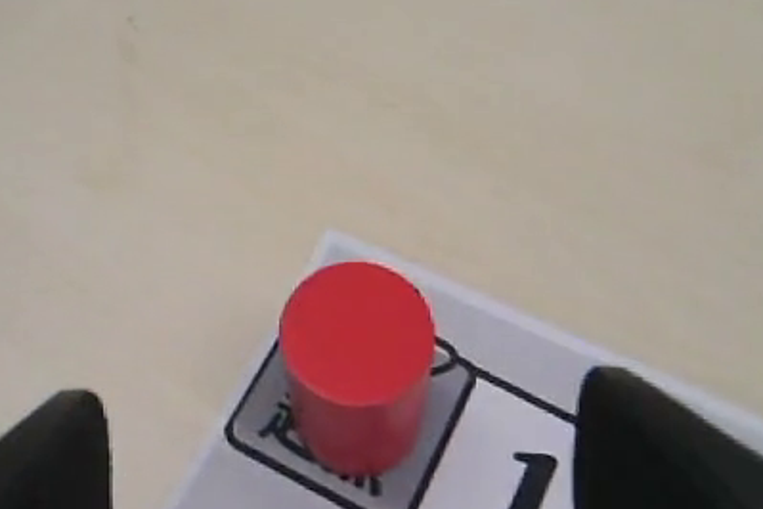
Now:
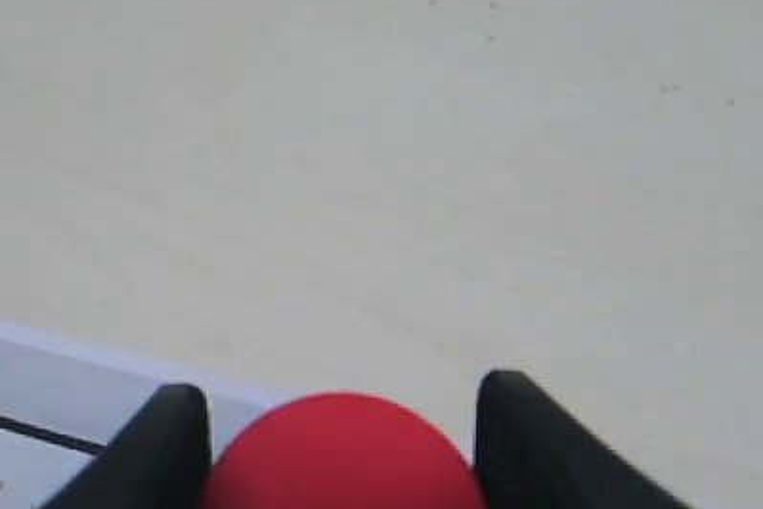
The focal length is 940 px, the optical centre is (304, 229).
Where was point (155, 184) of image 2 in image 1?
[680, 248]
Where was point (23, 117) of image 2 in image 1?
[561, 171]
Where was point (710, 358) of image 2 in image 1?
out of view
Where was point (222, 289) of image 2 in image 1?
[745, 346]
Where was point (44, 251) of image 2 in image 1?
[585, 282]
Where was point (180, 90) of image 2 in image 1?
[698, 177]
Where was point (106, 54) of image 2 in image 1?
[631, 134]
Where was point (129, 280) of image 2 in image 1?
[660, 321]
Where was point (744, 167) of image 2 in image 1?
out of view
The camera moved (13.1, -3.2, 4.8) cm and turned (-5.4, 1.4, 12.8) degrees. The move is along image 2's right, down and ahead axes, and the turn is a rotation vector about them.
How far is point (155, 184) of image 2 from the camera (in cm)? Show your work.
In image 1: (680, 248)
Lens distortion: small
Without the rotation = (680, 248) rotated by (5.4, -1.4, -12.8) degrees = (641, 79)
Disparity in x = 641 − 155 = 486 px
Pixels from centre = 641 − 304 = 337 px
Depth = (focal length × move right − pixels from centre × move ahead) ÷ disparity = (940 × 13.1 − 337 × 4.8) ÷ 486 = (12314 − 1617.6) ÷ 486 = 10696.4 ÷ 486 = 22.0 cm
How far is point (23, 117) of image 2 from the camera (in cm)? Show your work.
In image 1: (561, 171)
Lens distortion: small
Without the rotation = (561, 171) rotated by (5.4, -1.4, -12.8) degrees = (511, 29)
Disparity in x = 511 − 23 = 488 px
Pixels from centre = 511 − 304 = 207 px
Depth = (focal length × move right − pixels from centre × move ahead) ÷ disparity = (940 × 13.1 − 207 × 4.8) ÷ 488 = (12314 − 993.6) ÷ 488 = 11320.4 ÷ 488 = 23.2 cm
